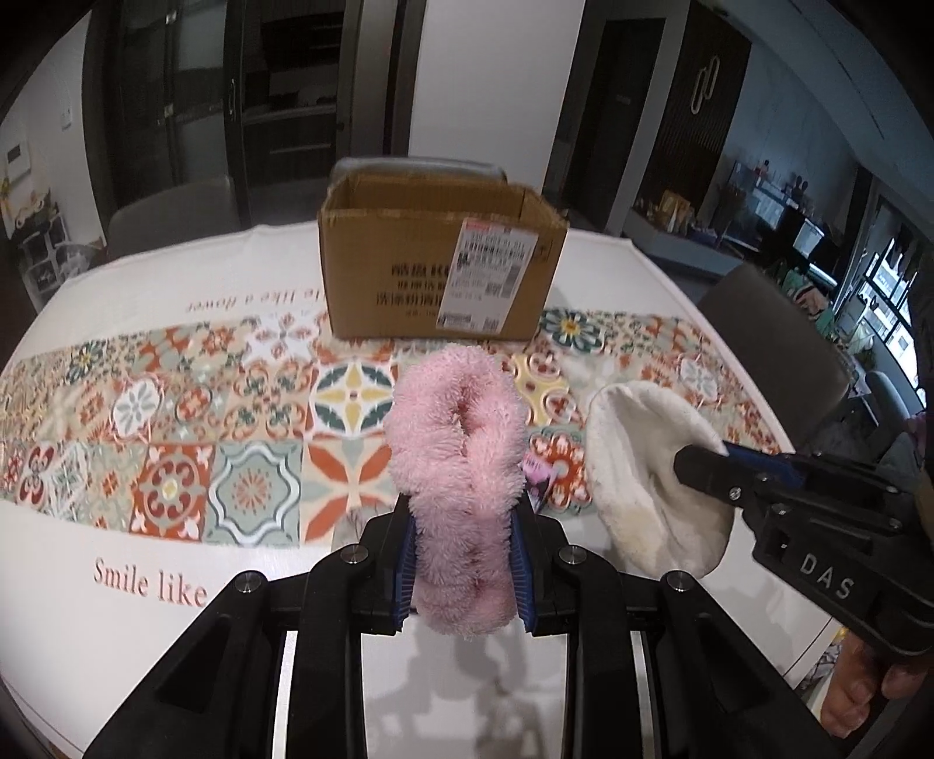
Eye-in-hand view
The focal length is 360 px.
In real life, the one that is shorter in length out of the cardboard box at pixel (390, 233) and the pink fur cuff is the pink fur cuff.
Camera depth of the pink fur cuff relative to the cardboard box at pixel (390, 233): closer.
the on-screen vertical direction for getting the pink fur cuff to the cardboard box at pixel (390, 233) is up
